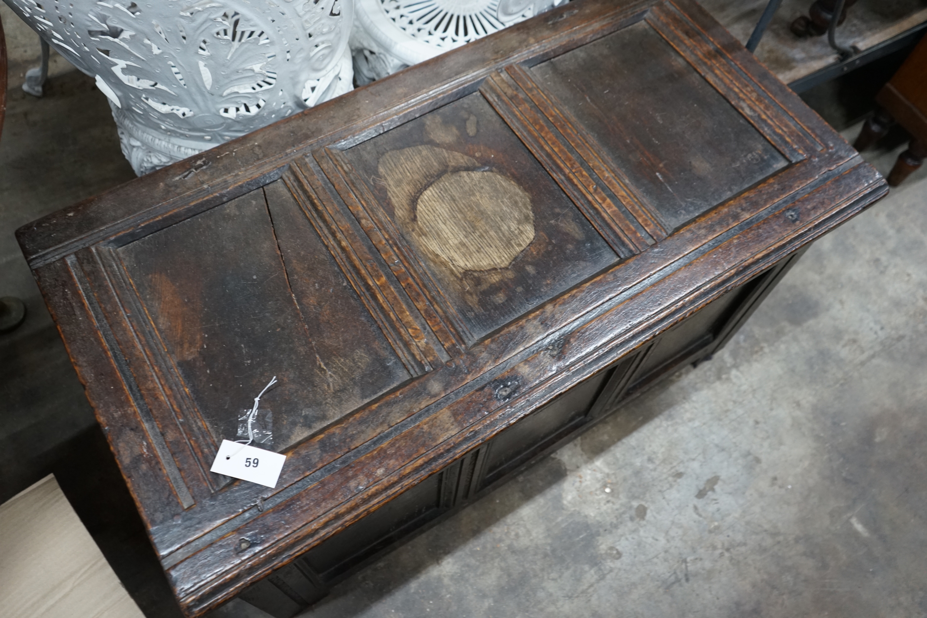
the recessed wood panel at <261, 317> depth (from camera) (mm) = 893
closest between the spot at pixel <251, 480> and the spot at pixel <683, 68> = spot at pixel <251, 480>
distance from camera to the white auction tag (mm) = 820
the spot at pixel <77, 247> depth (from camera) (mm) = 914
